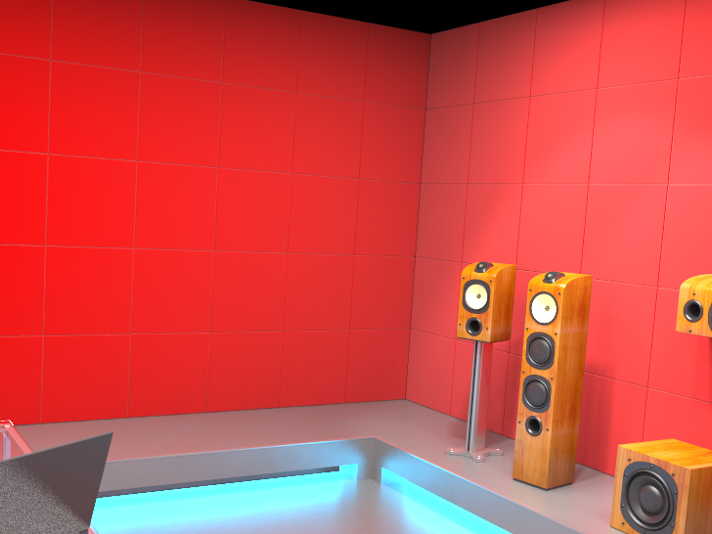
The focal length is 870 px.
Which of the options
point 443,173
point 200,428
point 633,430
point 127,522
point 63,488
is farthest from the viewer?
point 443,173

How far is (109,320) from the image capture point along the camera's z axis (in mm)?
4903

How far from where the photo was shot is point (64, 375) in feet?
15.7

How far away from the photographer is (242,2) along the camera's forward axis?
518cm

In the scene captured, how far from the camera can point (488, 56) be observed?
5.43 m

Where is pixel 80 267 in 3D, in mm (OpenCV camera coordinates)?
(-1545, 2, 4792)

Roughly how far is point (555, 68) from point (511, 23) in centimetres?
50

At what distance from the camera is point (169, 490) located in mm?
4532

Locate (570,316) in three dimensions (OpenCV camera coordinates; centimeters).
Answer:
(102, 24, 419)

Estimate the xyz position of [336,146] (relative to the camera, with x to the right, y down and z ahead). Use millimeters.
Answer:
(-125, -776, 5613)

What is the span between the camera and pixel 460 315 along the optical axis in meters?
4.69

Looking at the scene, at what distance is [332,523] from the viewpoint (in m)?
4.23

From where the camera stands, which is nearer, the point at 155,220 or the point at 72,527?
the point at 72,527

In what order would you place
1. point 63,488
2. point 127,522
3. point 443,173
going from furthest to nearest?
point 443,173
point 127,522
point 63,488

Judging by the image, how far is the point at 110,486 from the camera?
13.7ft

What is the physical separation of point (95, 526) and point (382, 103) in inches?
128

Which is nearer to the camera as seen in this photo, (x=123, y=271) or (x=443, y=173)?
(x=123, y=271)

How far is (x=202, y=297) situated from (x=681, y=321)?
2.68 metres

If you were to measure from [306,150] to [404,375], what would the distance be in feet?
5.64

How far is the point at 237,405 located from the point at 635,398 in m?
2.36

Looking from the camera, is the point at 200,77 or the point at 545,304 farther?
the point at 200,77

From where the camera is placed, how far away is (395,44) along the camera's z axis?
579 centimetres

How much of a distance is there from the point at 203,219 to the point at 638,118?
2464 millimetres
